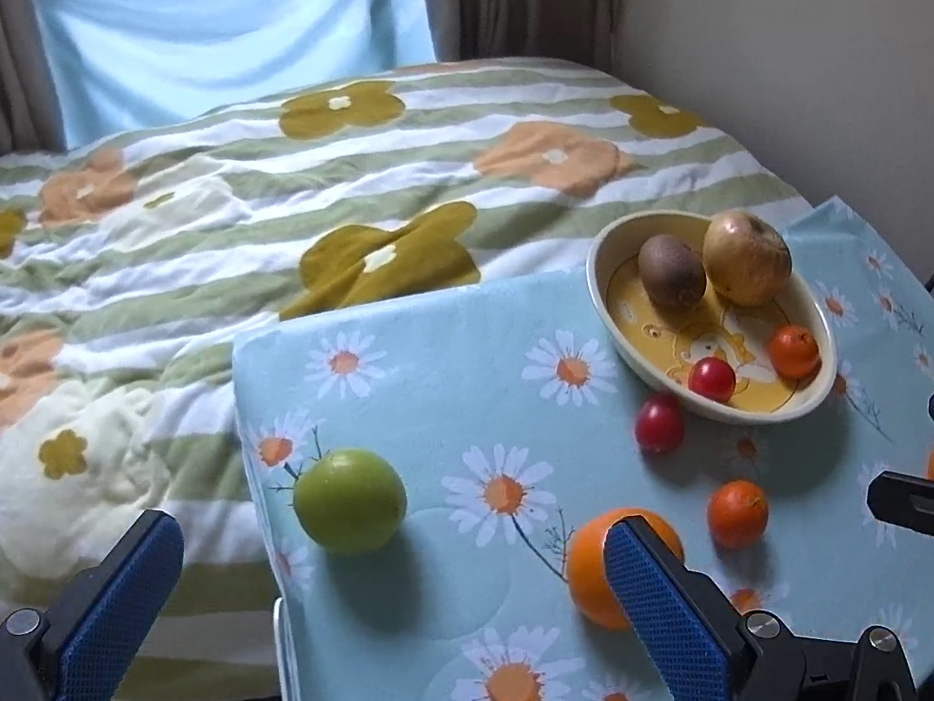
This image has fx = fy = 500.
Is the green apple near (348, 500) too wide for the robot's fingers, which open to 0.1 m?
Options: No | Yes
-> No
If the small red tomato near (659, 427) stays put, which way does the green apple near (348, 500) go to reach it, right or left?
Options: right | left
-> right
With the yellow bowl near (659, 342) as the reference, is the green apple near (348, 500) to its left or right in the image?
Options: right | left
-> left
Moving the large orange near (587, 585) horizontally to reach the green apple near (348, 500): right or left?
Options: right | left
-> left
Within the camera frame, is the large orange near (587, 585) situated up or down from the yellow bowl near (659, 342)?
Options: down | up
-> down
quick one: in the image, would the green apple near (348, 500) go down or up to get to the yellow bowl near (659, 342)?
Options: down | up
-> up
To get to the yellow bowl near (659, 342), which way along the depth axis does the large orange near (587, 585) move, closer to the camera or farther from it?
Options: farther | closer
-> farther
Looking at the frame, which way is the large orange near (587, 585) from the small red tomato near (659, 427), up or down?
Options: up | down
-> down
